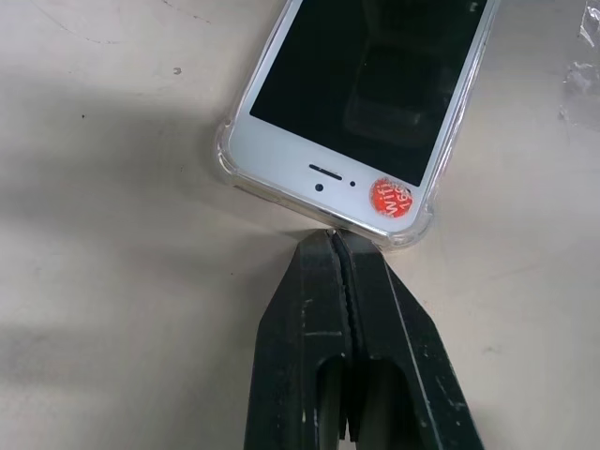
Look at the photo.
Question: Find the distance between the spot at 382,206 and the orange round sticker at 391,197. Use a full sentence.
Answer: Going straight from the spot at 382,206 to the orange round sticker at 391,197 covers 4mm.

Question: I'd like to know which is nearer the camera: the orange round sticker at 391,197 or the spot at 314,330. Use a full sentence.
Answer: In the depth comparison of the orange round sticker at 391,197 and the spot at 314,330, the closer one is the spot at 314,330.

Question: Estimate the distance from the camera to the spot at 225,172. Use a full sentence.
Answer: The estimated depth of the spot at 225,172 from the camera is 102mm.

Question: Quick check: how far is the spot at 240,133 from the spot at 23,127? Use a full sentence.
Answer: The actual distance between the spot at 240,133 and the spot at 23,127 is close to 60mm.

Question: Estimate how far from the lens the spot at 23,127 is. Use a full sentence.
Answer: The range from the camera to the spot at 23,127 is 101mm.

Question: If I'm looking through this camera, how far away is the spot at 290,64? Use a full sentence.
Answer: Along the camera's viewing axis, the spot at 290,64 is 106mm out.

